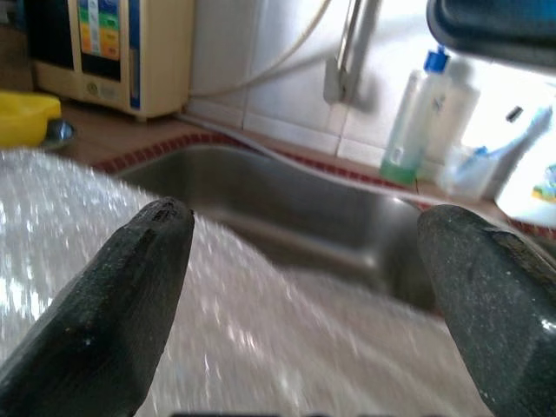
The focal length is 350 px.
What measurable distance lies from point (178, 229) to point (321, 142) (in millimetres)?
581

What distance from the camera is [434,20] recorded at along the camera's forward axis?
1.659ft

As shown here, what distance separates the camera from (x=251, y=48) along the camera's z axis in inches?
24.41

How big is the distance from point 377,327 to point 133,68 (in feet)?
1.643

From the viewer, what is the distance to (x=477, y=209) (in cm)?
51.7

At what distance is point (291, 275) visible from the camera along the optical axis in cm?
23.9

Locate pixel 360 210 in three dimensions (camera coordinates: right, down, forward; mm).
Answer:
(136, 13, 559)

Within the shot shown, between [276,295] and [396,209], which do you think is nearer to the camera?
[276,295]

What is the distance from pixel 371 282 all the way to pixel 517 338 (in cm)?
50.9

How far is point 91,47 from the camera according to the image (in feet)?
1.719

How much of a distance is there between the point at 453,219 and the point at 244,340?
0.136m

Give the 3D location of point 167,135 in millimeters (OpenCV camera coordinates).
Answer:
(-176, -107, 558)

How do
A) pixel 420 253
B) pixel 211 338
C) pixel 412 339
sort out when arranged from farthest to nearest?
pixel 412 339
pixel 211 338
pixel 420 253

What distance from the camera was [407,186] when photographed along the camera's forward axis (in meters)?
0.558

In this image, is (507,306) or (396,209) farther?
(396,209)

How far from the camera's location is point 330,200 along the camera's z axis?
57.0cm

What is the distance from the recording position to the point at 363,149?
0.624 meters

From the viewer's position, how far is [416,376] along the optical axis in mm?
191

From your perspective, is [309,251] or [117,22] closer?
[117,22]

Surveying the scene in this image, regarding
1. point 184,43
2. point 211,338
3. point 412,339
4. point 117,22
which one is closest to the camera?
point 211,338

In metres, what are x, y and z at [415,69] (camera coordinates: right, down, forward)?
(0.224, -0.215, 0.554)

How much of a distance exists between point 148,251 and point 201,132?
0.566 meters

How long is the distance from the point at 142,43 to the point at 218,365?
1.596 ft
